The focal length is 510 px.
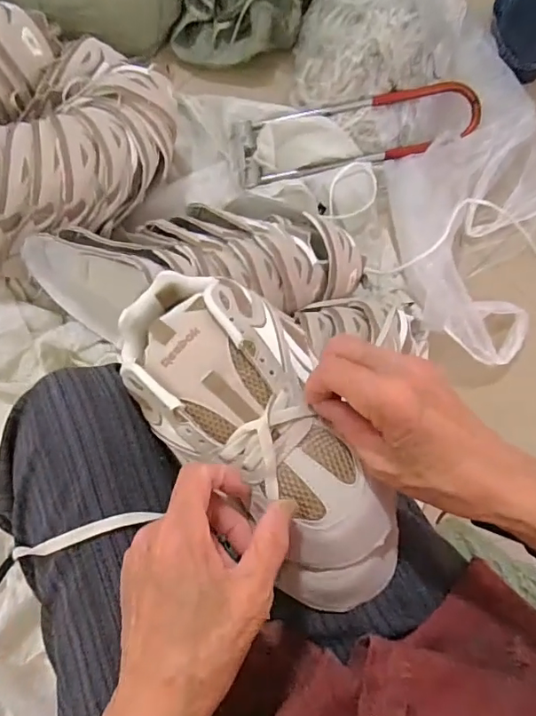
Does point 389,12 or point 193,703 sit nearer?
point 193,703

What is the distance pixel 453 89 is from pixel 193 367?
2.349 feet

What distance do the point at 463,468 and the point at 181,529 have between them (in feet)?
0.507

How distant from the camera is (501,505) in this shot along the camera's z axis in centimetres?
26.8

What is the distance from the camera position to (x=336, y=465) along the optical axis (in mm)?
324

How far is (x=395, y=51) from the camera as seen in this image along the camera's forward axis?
77.1cm

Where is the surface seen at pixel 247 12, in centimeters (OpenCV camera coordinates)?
(-3.4, -56.7, 83.6)

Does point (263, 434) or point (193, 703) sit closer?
point (193, 703)

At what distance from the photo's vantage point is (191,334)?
35.0 cm

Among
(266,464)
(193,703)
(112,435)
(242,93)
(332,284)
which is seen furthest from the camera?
(242,93)

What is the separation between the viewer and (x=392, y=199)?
780 millimetres

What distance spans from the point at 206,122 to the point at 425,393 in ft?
2.561

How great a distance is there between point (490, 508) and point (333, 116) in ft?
2.344

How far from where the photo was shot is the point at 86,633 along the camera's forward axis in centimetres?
32.9

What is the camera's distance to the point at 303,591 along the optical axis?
342 mm

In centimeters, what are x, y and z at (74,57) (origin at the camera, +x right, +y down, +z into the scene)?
(-28.8, -44.6, 75.6)

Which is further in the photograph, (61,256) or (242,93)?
(242,93)

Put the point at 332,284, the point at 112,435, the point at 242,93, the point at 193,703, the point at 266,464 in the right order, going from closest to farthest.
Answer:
1. the point at 193,703
2. the point at 266,464
3. the point at 112,435
4. the point at 332,284
5. the point at 242,93

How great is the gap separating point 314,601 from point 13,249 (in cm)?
61.4

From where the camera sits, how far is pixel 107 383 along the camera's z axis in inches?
15.09

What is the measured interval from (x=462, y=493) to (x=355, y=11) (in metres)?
0.803

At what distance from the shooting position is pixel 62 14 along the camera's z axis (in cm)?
80.4

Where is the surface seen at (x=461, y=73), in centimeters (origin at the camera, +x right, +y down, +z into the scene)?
(30.5, -44.7, 80.1)
